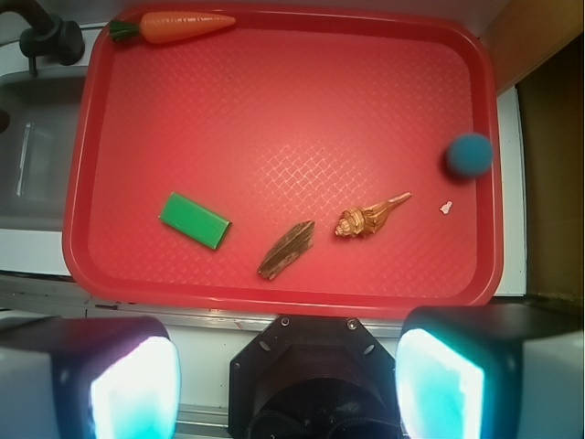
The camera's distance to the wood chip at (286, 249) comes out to 26.5 centimetres.
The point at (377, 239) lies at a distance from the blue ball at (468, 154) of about 11.1 centimetres.
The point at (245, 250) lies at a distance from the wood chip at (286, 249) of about 4.0 centimetres.
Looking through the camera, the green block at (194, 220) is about 27.0 centimetres away.
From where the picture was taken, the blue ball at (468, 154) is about 26.3 centimetres away.
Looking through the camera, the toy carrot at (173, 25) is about 28.3 centimetres away.
